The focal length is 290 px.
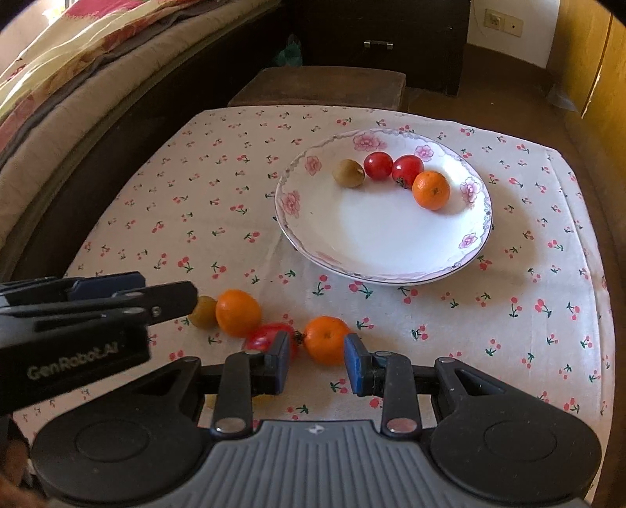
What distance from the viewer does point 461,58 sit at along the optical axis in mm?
649

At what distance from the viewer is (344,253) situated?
23.3 centimetres

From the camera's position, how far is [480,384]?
7.1 centimetres

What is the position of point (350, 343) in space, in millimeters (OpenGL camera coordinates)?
(15, -31, -123)

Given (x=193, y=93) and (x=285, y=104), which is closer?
(x=285, y=104)

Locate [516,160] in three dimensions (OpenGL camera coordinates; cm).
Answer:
(24.8, 13.8, -27.9)

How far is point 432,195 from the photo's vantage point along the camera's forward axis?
22.8 centimetres

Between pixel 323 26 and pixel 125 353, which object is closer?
pixel 125 353

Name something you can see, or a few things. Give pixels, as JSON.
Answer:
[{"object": "small brown fruit", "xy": [204, 312]}, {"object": "red tomato", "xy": [266, 336]}]

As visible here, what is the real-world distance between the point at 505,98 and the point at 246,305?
46.65 inches

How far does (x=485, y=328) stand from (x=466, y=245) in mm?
65

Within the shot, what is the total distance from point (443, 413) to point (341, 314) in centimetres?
14.8

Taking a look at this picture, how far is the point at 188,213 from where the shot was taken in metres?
0.288

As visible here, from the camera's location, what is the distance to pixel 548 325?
182mm

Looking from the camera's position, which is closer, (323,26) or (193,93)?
(193,93)

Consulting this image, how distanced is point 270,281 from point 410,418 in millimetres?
190

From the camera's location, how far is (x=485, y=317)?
19.8 centimetres

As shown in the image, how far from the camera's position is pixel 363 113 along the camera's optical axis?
1.133 feet
